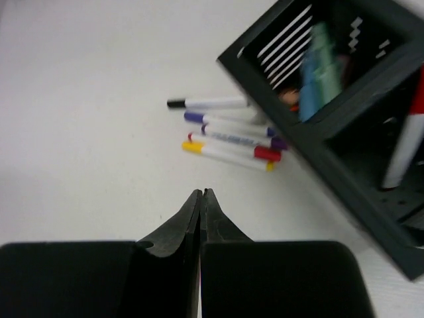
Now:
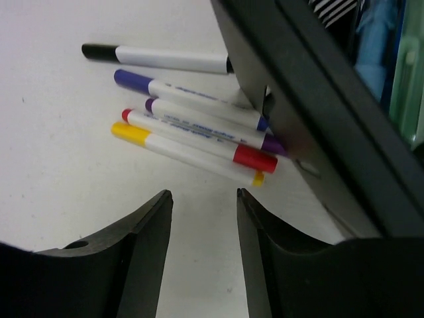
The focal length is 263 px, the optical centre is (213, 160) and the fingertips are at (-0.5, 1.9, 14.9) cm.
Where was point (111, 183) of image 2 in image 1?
[180, 178]
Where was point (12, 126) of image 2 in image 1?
[126, 151]
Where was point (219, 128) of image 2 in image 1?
[244, 138]
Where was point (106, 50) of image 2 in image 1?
[180, 102]
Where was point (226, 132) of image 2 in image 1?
[248, 139]
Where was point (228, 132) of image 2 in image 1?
[249, 139]
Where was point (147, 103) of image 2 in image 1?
[202, 128]
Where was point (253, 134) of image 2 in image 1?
[264, 138]
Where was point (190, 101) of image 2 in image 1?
[227, 124]
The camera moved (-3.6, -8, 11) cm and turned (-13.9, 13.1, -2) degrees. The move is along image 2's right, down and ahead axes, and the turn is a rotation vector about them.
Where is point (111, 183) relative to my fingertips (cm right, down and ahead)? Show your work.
Match in image 1: (180, 178)
Lens distortion: small
Corrected for the turn = (180, 178) rotated by (13.9, -13.1, 2) degrees = (115, 110)
Parallax in y = 110 − 183 = -73 px
Pixels from centre = 110 − 160 = -50 px
Depth = (focal length × move down − pixels from centre × move ahead) / parallax = (263 × (-8) − (-50) × 11) / (-73) = (-2104 − (-550)) / (-73) = -1554 / (-73) = 21.3 cm
Right of the camera = (x − centre x) × depth / focal length = (111 − 213) × 21.3 / 263 = -8.3 cm
Down from the camera = (y − centre y) × depth / focal length = (183 − 160) × 21.3 / 263 = 1.9 cm
Offset = (right, down, depth) − fingertips = (-8.3, 1.9, 21.3) − (-0.5, 1.9, 14.9) = (-7.8, 0.0, 6.4) cm
Is that point where the fingertips would close? no
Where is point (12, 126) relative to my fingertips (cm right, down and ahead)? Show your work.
Match in image 1: (126, 151)
Lens distortion: small
Corrected for the turn = (126, 151) rotated by (13.9, -13.1, 2) degrees = (48, 75)
Parallax in y = 75 − 126 = -51 px
Pixels from centre = 75 − 160 = -85 px
Depth = (focal length × move down − pixels from centre × move ahead) / parallax = (263 × (-8) − (-85) × 11) / (-51) = (-2104 − (-935)) / (-51) = -1169 / (-51) = 22.9 cm
Right of the camera ≈ -17.8 cm
Down from the camera ≈ -3.0 cm
Offset = (right, down, depth) − fingertips = (-17.8, -3.0, 22.9) − (-0.5, 1.9, 14.9) = (-17.3, -4.9, 8.0) cm
Is that point where the fingertips would close? no
